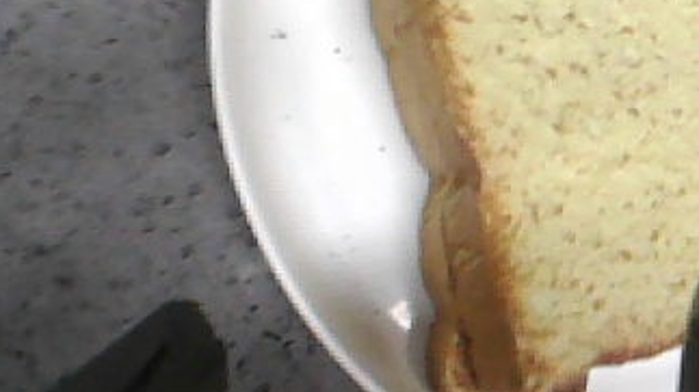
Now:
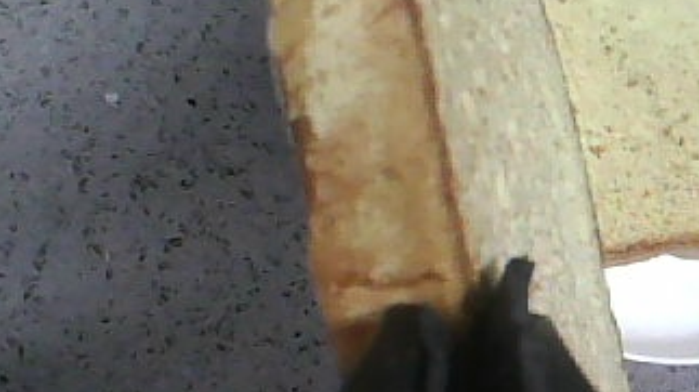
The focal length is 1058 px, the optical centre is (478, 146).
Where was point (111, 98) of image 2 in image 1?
out of view
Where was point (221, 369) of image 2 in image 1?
out of view
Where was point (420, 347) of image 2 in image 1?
on the gripper
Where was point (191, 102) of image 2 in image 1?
out of view
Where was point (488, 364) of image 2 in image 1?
on the gripper
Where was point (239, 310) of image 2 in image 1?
out of view
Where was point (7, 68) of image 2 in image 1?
out of view
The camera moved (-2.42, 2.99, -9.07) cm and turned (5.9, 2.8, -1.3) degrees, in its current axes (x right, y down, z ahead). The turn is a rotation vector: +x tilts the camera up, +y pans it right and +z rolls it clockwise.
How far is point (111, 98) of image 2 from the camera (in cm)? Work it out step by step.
In image 1: out of view, so can't triangulate
Depth by eye ≈ 27.5 cm
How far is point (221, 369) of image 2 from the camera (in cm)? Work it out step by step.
In image 1: out of view, so can't triangulate
Depth by eye ≈ 26.6 cm
